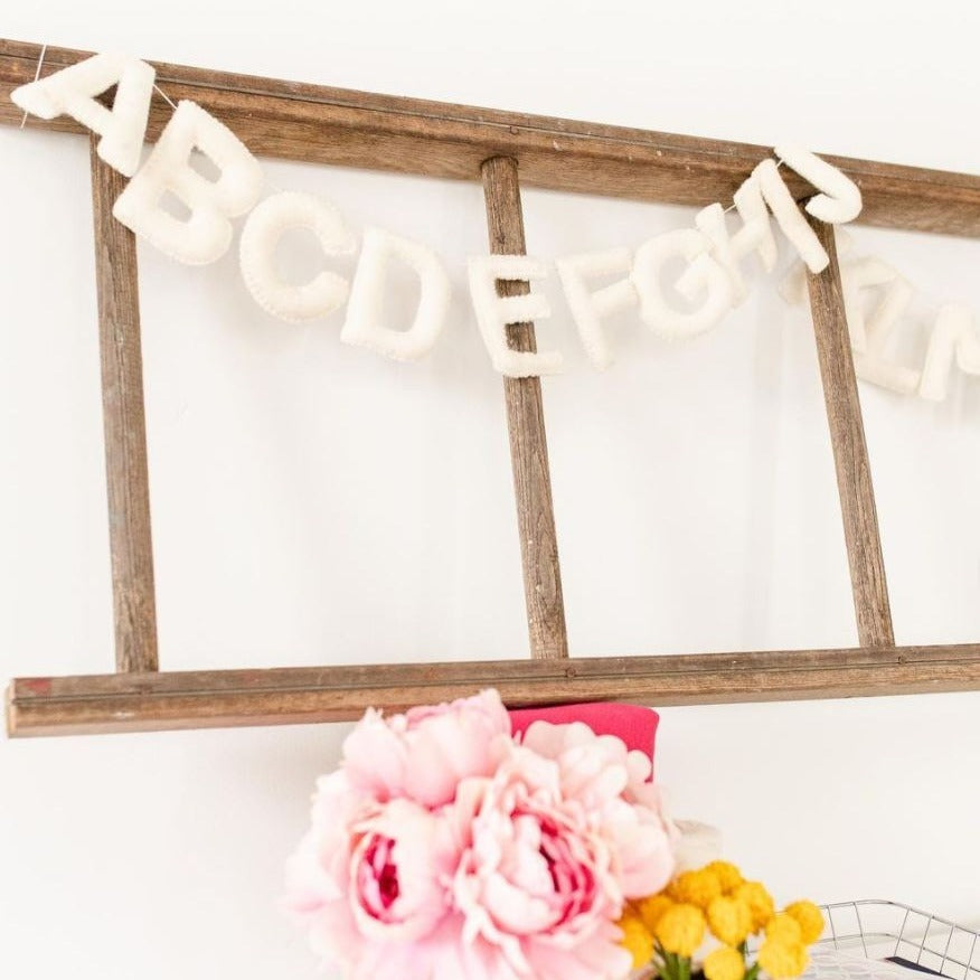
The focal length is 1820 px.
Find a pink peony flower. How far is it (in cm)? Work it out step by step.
Position in the image: (426, 748)
Endpoints: (346, 771), (509, 725)
Size in pixels = sqrt((509 - 346)^2 + (771 - 725)^2) = 169 px
Actual size: about 10.1 cm
Distance from the camera = focal length * actual size / size in pixels = 1820 * 10.1 / 169 = 108.8 cm
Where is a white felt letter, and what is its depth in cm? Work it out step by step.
Position in the image: (191, 188)
Endpoints: (166, 253), (217, 121)
Size in pixels = sqrt((217 - 166)^2 + (253 - 121)^2) = 142 px
Actual size: about 9.8 cm
Distance from the camera = focal length * actual size / size in pixels = 1820 * 9.8 / 142 = 125.6 cm
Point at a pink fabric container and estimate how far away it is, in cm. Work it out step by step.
Position in the image: (599, 722)
Endpoints: (509, 713), (656, 727)
Size in pixels = sqrt((656 - 509)^2 + (727 - 713)^2) = 148 px
Actual size: about 10.1 cm
Distance from the camera = focal length * actual size / size in pixels = 1820 * 10.1 / 148 = 124.2 cm
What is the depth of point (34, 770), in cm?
124.0
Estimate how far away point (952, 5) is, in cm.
165.1
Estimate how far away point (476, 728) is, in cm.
109.5
